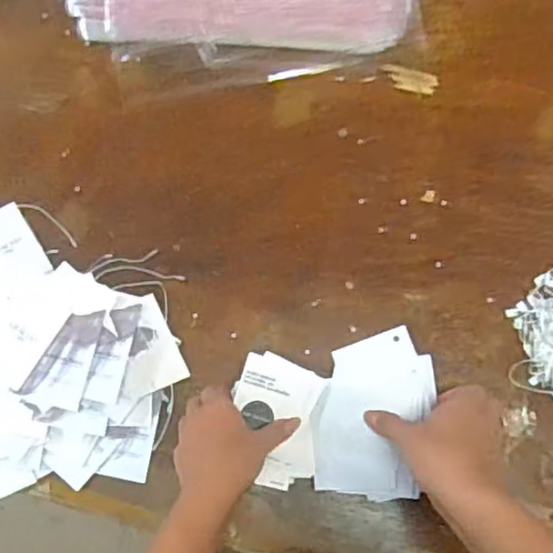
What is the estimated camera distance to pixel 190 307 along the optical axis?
0.629 m

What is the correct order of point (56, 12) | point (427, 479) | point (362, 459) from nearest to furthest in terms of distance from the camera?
point (427, 479) → point (362, 459) → point (56, 12)

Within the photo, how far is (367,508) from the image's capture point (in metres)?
0.580

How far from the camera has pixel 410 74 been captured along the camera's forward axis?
0.686 meters

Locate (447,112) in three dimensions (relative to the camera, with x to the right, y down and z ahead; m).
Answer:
(0.157, -0.147, 0.681)

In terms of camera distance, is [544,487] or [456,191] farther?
[456,191]

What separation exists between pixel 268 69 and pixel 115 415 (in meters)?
0.368

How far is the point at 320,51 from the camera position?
2.255ft

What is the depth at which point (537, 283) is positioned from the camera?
0.627 m

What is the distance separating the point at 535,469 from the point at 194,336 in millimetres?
330

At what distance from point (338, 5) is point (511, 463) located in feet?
1.508

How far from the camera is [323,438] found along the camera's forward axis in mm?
575

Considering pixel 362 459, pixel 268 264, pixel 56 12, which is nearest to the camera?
pixel 362 459

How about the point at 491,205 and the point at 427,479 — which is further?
the point at 491,205

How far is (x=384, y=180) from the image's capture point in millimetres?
660

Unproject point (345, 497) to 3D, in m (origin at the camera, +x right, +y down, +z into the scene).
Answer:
(0.062, 0.205, 0.583)

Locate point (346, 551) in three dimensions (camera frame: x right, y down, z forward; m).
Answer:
(0.063, 0.251, 0.568)

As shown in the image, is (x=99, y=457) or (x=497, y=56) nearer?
(x=99, y=457)

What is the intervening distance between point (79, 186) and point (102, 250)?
0.233 feet

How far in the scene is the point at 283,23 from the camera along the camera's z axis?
2.256 feet

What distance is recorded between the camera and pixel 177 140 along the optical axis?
670mm

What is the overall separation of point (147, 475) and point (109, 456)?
0.041m

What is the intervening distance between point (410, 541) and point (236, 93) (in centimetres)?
45.6
